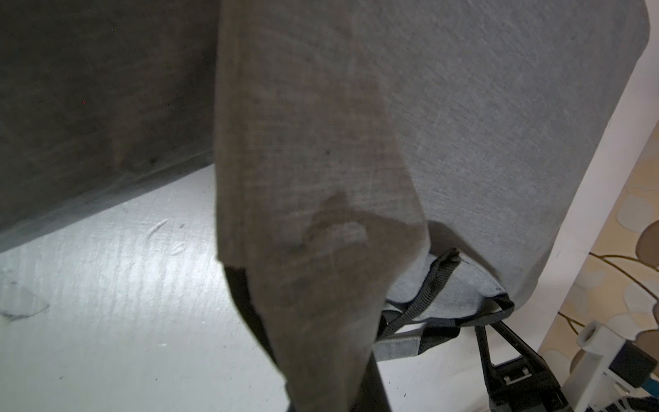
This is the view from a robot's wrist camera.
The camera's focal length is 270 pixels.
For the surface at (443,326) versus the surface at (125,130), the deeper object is the surface at (443,326).
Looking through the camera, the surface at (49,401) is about 0.135 m away.
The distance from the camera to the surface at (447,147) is 0.144 m.
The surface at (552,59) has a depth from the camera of 0.173 m.
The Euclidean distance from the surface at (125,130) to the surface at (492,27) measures 0.164 m.
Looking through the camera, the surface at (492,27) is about 0.130 m away.
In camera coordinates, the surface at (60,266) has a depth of 0.117 m.
